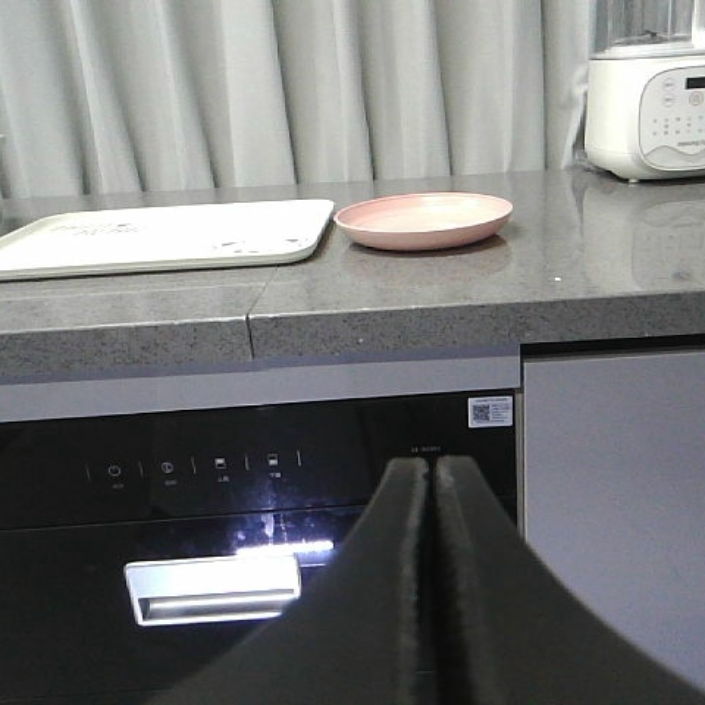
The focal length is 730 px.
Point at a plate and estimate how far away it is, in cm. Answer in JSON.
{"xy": [406, 216], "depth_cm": 87.6}
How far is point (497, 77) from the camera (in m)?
1.17
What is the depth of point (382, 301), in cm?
62.2
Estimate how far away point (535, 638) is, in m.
0.07
